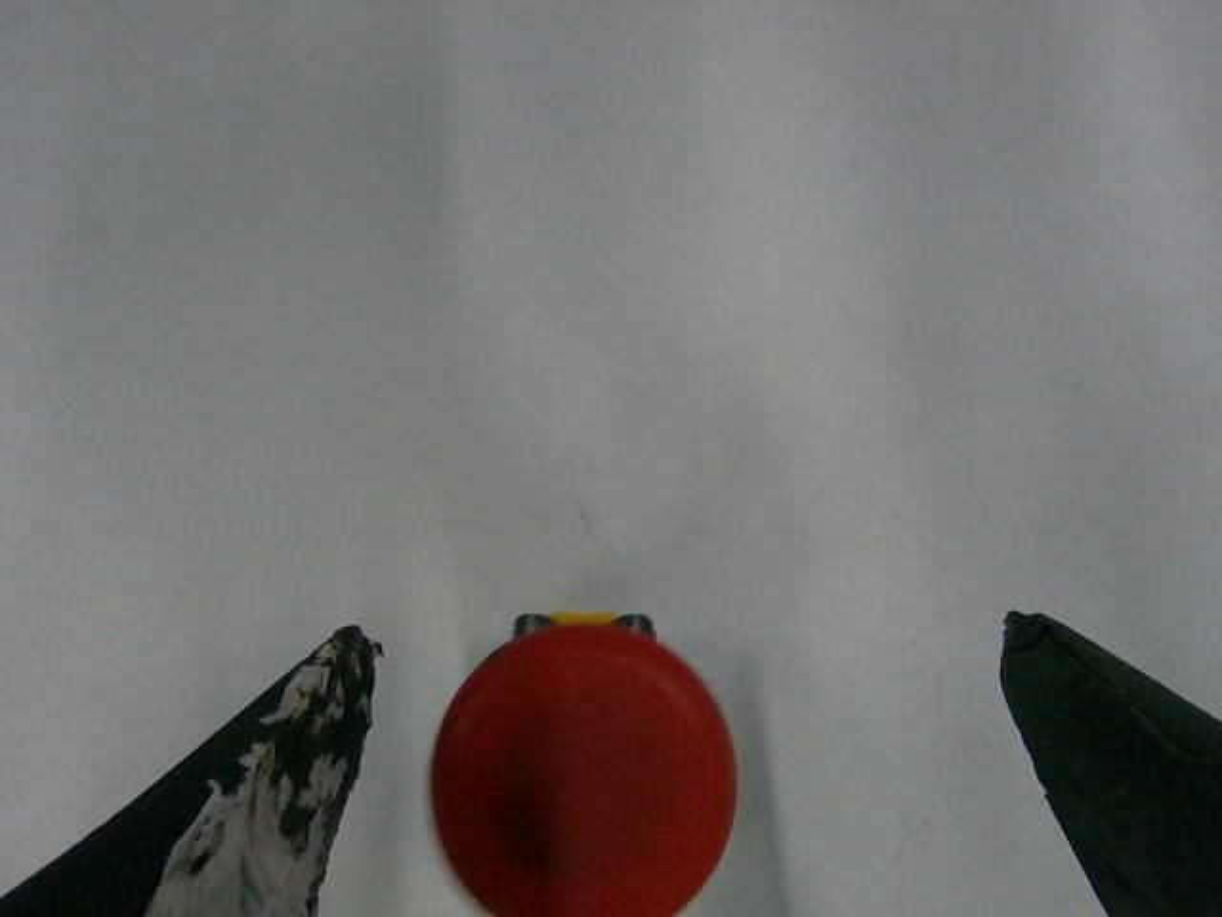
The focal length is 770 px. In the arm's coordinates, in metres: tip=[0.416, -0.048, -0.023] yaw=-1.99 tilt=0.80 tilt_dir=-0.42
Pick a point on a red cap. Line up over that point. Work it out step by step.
Red cap: at (583, 770)
Where the gripper would land: (694, 649)
Gap right in the image ≈ -0.014 m
Gap up in the image ≈ -0.015 m
Image right, in the arm's axes = (cos(yaw), sin(yaw)) = (cos(-1.99), sin(-1.99)) = (-0.407, -0.913)
Image up, in the arm's axes = (-sin(yaw), cos(yaw)) = (0.913, -0.407)
Move = gap right × image right + gap up × image up = -0.014 × (-0.407, -0.913) + (-0.015) × (0.913, -0.407) = (-0.008, 0.019) m
New position = tip + move = (0.416, -0.048) + (-0.008, 0.019) = (0.408, -0.029) m
Length of the move = √((-0.008)² + 0.019²) = 0.021 m
Already lined up (within 0.02 m)? 0.021 ≥ 0.02, so no
